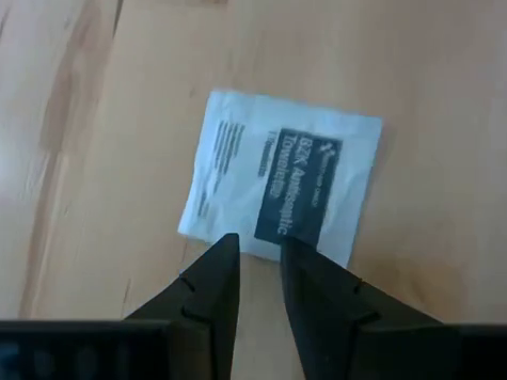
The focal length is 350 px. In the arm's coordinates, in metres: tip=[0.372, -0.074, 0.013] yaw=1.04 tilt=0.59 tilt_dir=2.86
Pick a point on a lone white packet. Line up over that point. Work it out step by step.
Lone white packet: at (281, 178)
Where the gripper would land: (257, 251)
Offset right in the picture ≈ 0.009 m
Offset up in the picture ≈ 0.023 m
Picture right, in the arm's axes = (cos(yaw), sin(yaw)) = (cos(1.04), sin(1.04)) = (0.506, 0.862)
Picture up, in the arm's axes = (-sin(yaw), cos(yaw)) = (-0.862, 0.506)
Move = offset right × picture right + offset up × picture up = 0.009 × (0.506, 0.862) + 0.023 × (-0.862, 0.506) = (-0.015, 0.019) m
Target = tip + move = (0.372, -0.074) + (-0.015, 0.019) = (0.357, -0.055) m
Distance to move = √((-0.015)² + 0.019²) = 0.024 m
Lined up to begin with (within 0.02 m)? 0.024 ≥ 0.02, so no
